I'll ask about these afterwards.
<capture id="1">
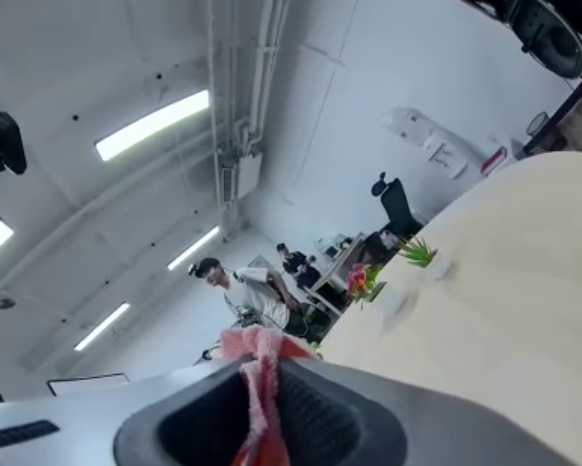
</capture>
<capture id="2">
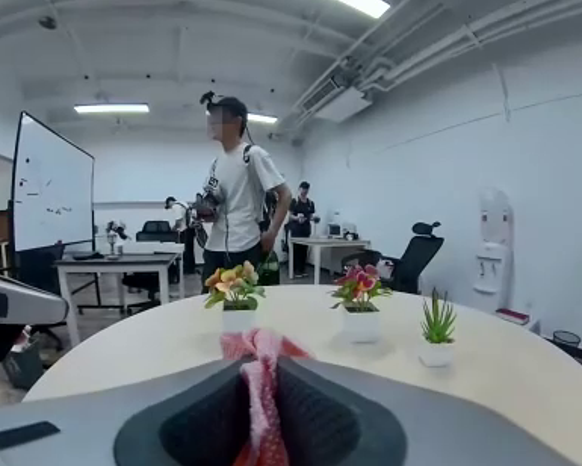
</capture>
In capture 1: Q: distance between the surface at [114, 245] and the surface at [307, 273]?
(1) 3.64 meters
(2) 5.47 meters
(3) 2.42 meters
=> 1
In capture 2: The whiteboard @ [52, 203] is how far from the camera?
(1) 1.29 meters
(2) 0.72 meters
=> 1
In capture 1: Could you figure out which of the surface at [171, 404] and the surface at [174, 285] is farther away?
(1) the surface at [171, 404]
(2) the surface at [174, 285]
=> 2
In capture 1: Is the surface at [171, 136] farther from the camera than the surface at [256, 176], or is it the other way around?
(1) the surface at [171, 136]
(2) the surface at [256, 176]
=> 2
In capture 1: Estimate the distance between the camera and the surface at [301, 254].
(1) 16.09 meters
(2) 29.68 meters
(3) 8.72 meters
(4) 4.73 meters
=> 4
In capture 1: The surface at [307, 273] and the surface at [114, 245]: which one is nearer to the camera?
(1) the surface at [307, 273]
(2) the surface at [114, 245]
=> 2
